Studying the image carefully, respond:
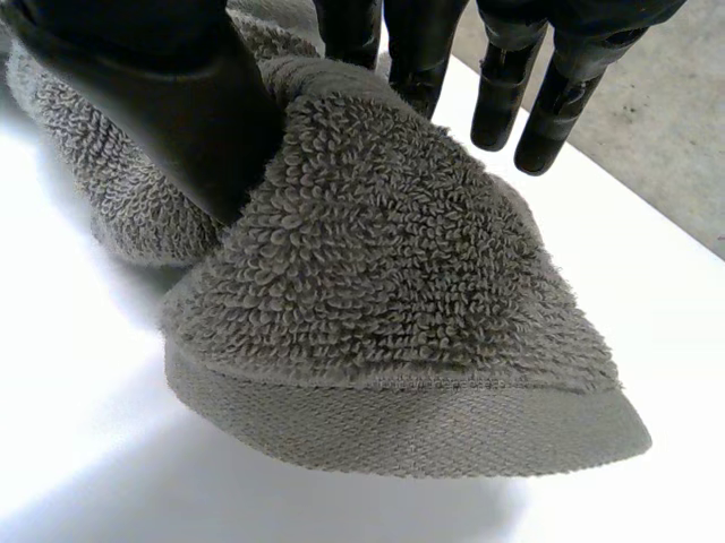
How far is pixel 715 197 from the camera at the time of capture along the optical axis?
54.6cm

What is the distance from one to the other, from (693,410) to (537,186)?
252mm

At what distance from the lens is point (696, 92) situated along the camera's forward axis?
53.0cm

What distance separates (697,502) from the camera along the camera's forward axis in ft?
1.06

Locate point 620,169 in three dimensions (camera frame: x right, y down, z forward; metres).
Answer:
(0.356, -0.135, 0.603)

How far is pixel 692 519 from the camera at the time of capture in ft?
1.03

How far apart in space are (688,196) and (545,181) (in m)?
0.22

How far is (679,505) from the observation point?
31.8 cm

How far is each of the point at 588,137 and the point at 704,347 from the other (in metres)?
0.33

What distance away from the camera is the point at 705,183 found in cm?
54.8

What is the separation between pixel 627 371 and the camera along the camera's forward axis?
372 millimetres

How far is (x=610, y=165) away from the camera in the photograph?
609 mm

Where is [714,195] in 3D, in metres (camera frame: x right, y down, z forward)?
(0.439, -0.090, 0.546)

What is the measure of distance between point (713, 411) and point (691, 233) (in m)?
0.28

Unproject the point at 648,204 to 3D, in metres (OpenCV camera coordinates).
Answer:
(0.378, -0.083, 0.577)

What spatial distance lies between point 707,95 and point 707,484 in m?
0.44

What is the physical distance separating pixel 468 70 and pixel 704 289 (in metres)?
0.43

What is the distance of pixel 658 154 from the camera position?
57.1 cm
